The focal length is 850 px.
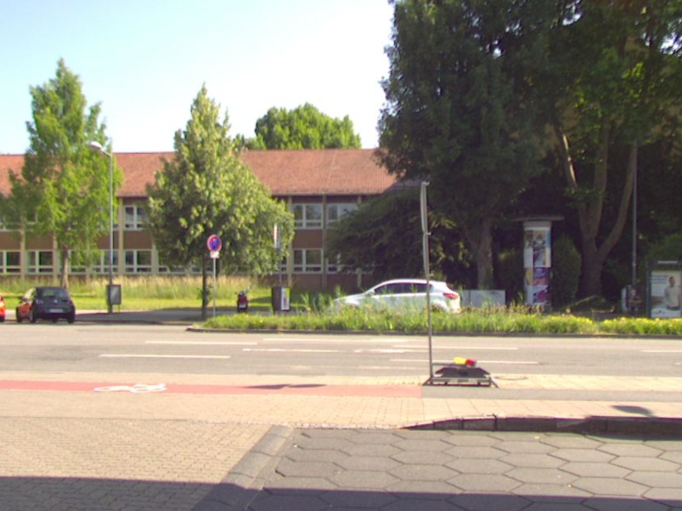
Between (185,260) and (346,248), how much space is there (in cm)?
1734

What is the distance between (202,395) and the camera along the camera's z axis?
12.7 meters

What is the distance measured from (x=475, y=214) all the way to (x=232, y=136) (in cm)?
1326

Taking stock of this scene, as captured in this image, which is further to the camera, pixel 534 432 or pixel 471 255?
pixel 471 255

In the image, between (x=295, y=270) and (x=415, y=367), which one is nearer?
(x=415, y=367)

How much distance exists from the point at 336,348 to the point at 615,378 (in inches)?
319

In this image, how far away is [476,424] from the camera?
9.15 m

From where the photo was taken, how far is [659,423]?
9389mm

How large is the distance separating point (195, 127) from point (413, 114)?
10161 millimetres

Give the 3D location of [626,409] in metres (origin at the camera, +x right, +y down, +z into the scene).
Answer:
(3.56, 1.88, 10.75)

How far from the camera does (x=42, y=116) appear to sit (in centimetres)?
5139

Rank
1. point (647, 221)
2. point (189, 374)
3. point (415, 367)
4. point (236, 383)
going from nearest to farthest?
point (236, 383), point (189, 374), point (415, 367), point (647, 221)

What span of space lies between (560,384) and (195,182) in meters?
18.7

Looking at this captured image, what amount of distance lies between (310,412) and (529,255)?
101 feet

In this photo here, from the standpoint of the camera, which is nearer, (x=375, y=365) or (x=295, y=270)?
(x=375, y=365)

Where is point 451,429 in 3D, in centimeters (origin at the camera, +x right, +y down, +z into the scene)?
(112, 173, 865)

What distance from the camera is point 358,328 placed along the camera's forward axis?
2447cm

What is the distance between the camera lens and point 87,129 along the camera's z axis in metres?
52.7

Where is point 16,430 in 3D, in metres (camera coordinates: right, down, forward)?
(-3.31, 1.74, 8.44)

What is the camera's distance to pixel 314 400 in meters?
11.9

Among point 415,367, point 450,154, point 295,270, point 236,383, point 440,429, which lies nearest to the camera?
point 440,429

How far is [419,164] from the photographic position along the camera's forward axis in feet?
129

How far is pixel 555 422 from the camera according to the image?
941 cm
